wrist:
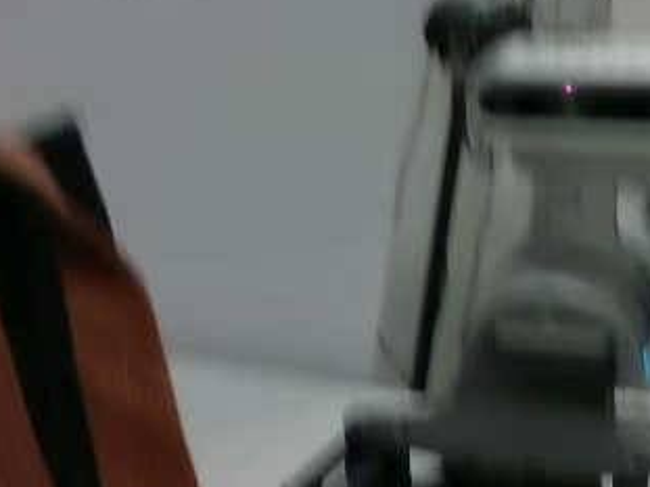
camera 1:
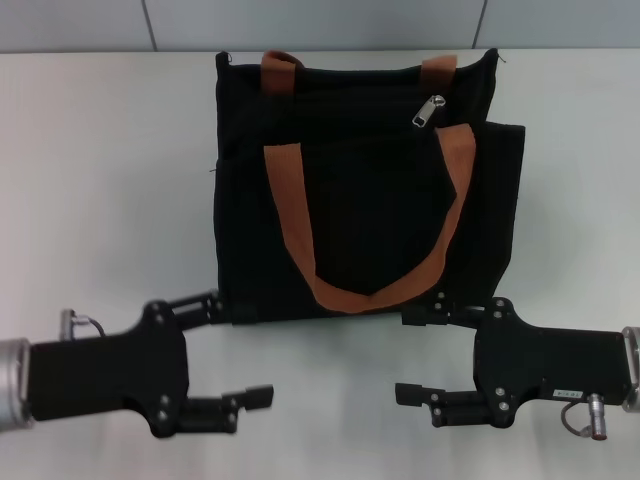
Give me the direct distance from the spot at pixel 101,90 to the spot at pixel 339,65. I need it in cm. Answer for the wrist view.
16.1cm.
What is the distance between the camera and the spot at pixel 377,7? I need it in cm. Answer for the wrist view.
82.0cm.
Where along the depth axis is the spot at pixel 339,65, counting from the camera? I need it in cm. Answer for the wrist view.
82.8cm.
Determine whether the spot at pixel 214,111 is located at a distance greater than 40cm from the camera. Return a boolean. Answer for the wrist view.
True
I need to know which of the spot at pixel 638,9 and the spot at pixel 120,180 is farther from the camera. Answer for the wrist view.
The spot at pixel 638,9.
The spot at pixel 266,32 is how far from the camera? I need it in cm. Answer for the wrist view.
82.8cm.
